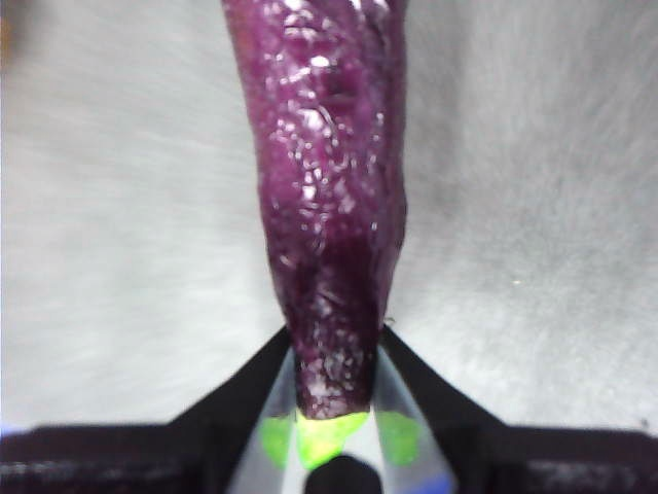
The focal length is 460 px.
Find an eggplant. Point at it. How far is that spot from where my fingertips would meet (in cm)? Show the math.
Where the fingertips would meet: at (336, 335), depth ~ 13.4 cm
Eggplant: at (321, 62), depth ~ 8.9 cm
Forward = object depth - fingertip depth = 8.9 - 13.4 = -4.5 cm
Right of the fingertips ~ -0.3 cm
Down from the fingertips ~ -6.1 cm
Distance = sqrt(forward**2 + right**2 + down**2) = sqrt((-4.5)**2 + (-0.3)**2 + (-6.1)**2) = 7.6 cm
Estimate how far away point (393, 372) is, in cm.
10.1
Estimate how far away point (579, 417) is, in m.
0.162
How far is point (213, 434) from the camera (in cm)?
6.2
